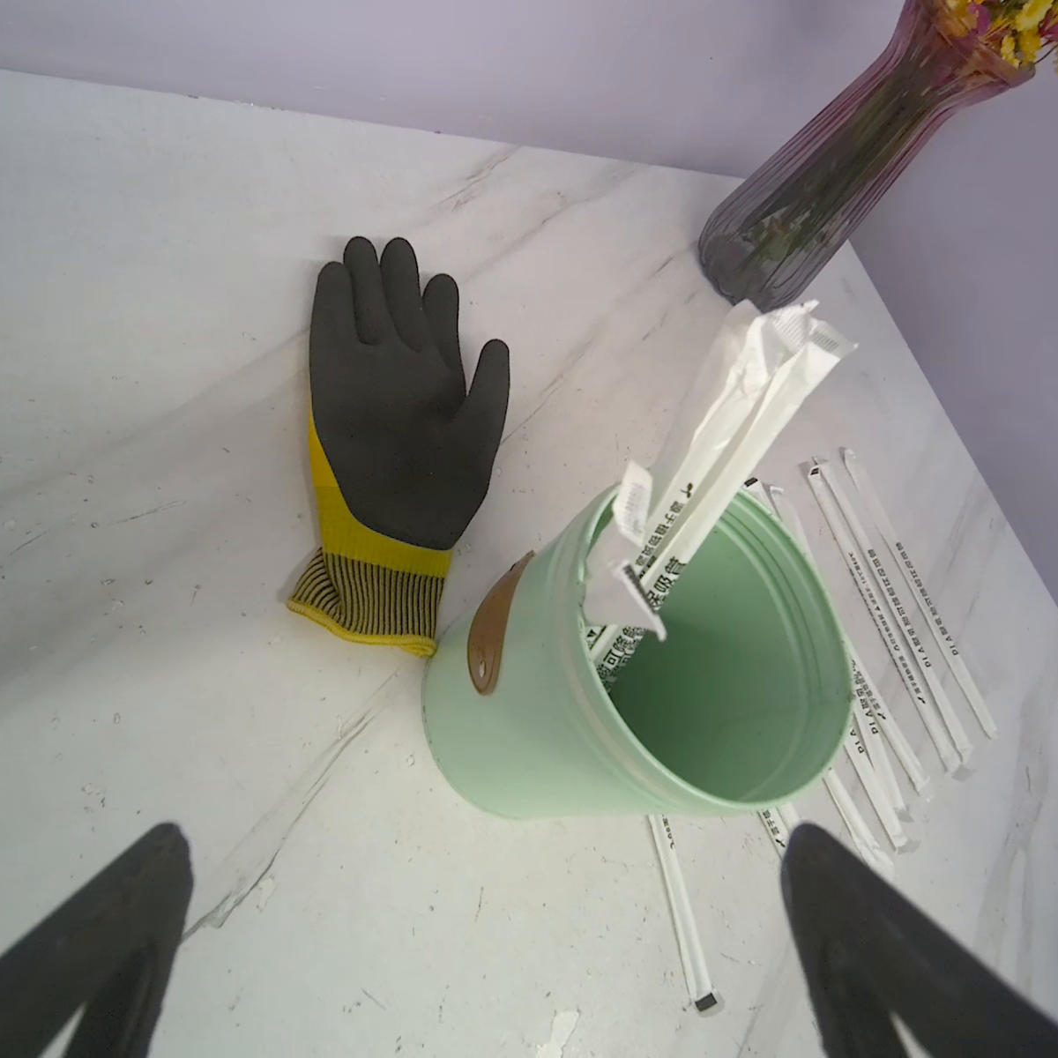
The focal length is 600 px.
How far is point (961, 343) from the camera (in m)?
0.639
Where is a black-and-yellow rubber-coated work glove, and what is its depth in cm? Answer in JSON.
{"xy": [404, 438], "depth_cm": 33.1}
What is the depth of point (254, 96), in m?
0.422
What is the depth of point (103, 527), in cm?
27.1
